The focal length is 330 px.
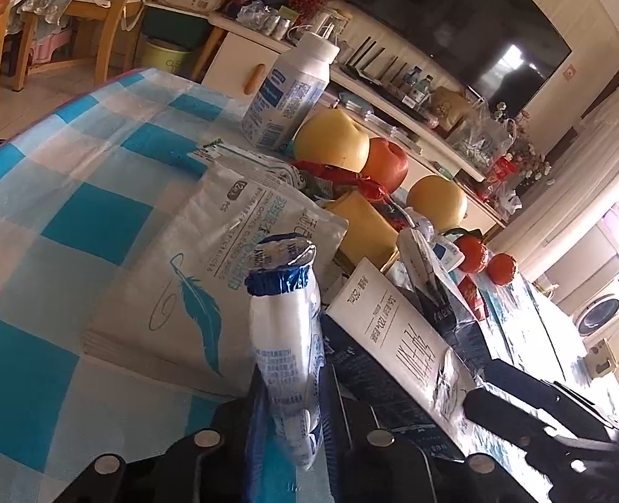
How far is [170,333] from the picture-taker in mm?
144

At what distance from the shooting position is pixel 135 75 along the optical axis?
32.7cm

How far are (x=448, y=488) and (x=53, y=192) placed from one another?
24.3 cm

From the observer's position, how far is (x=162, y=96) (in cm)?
32.2

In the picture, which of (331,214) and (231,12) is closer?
(331,214)

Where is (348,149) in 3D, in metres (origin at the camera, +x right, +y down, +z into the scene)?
(0.039, -0.103, 0.319)

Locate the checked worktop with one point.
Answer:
(0,270)

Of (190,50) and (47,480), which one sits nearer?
(47,480)

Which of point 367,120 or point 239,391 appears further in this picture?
point 367,120

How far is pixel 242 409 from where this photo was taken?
0.283 feet

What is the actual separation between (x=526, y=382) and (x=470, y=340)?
52 millimetres

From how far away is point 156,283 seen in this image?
153mm

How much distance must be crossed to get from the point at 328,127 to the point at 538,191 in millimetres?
1836

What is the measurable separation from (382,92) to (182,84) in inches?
47.96

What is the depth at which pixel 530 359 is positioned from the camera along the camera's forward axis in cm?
37.5

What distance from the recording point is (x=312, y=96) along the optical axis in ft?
1.029

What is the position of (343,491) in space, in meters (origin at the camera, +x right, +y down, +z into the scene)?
(0.008, 0.054, 0.060)

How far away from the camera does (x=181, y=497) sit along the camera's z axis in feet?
0.166
